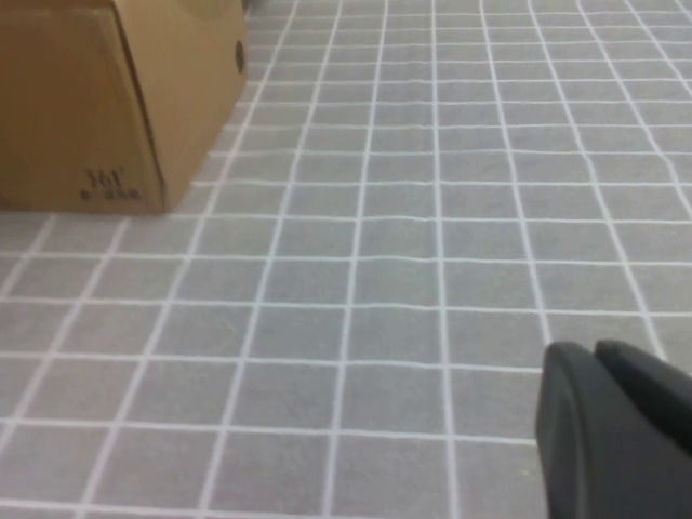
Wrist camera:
Q: Looking at this photo, what's the depth of point x=198, y=158? Reply in plain English.
A: Point x=198, y=158 lies at roughly 44.4cm from the camera.
Q: What depth would a depth sensor at the camera report for point x=36, y=29? Reply in plain English.
A: The z-distance from the camera to point x=36, y=29 is 33.2cm.
Q: From where this photo was taken, how far away is point x=277, y=264? Reply in plain English.
A: The distance from the camera to point x=277, y=264 comes out to 36.6cm.
Q: I'd like the distance from the camera to point x=438, y=216. Reply in plain English.
A: Relative to the camera, point x=438, y=216 sits at a depth of 39.2cm.
Q: i need the depth for point x=480, y=128
Reply in plain English.
A: Looking through the camera, point x=480, y=128 is about 47.2cm away.
Q: the depth at point x=136, y=114? Reply in plain English.
A: The distance between the lens and point x=136, y=114 is 35.9cm.
Q: Camera distance of point x=464, y=416? Reply in plain English.
A: Point x=464, y=416 is at a depth of 27.8cm.
